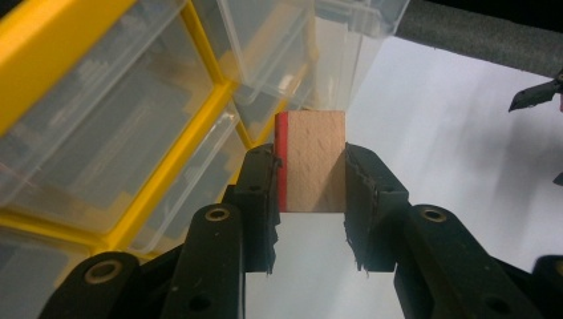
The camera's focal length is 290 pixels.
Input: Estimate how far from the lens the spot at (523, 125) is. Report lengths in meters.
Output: ~0.388 m
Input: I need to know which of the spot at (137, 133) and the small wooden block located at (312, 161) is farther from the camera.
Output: the spot at (137, 133)
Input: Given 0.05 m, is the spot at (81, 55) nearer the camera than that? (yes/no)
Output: no
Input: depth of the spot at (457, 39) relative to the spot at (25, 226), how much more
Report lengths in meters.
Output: ~1.048 m
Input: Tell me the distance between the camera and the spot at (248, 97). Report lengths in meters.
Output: ~0.220 m
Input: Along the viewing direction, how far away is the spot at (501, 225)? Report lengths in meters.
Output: ~0.340 m
